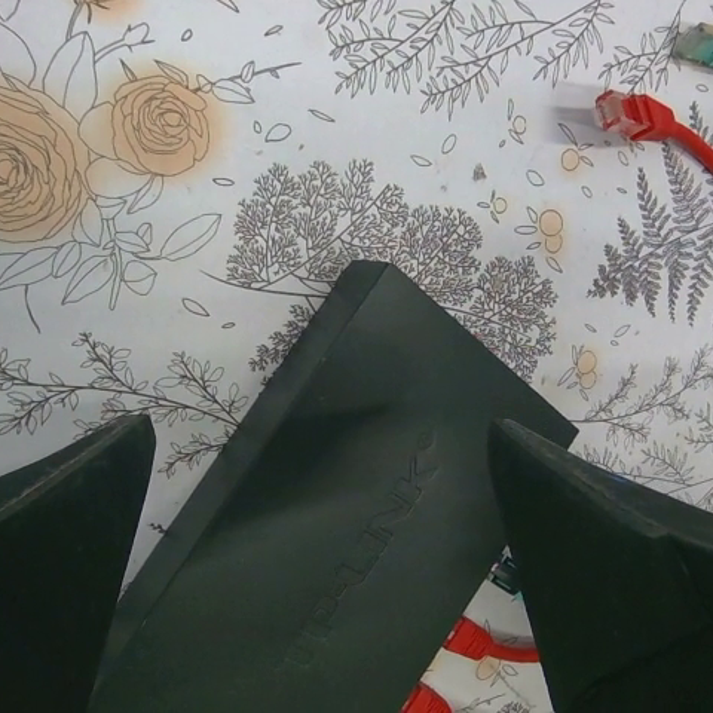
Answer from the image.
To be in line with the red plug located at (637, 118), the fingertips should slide 108 mm to the right.
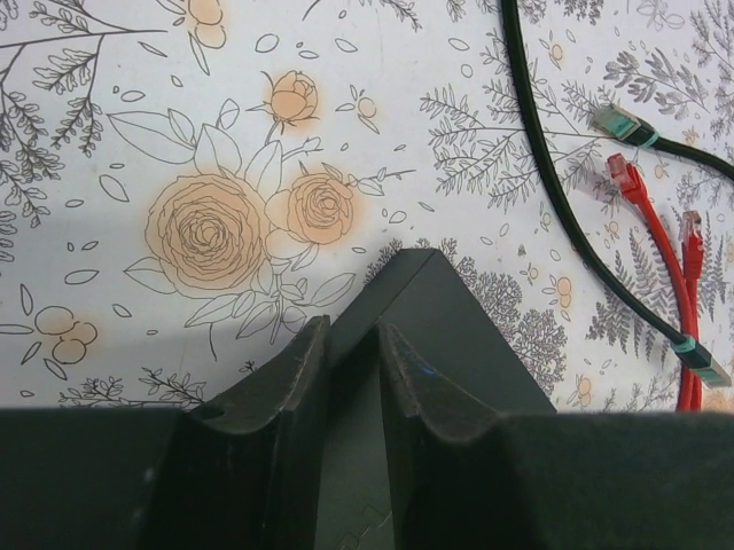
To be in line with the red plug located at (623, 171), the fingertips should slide 138 mm to the right.
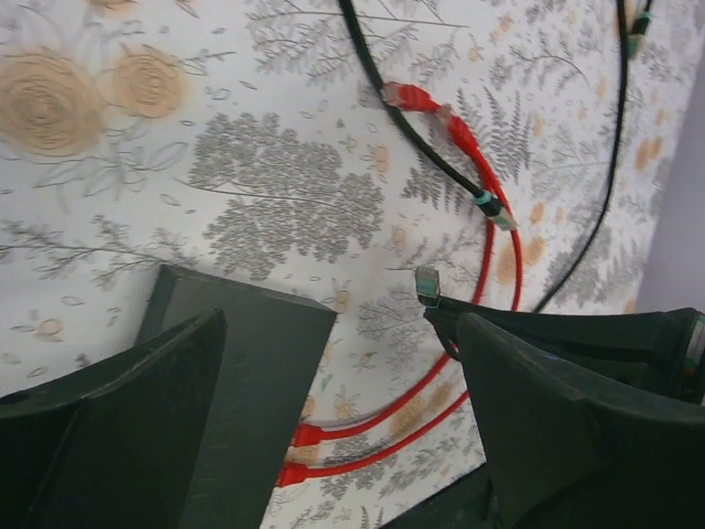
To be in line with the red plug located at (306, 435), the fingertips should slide 23 mm to the left.
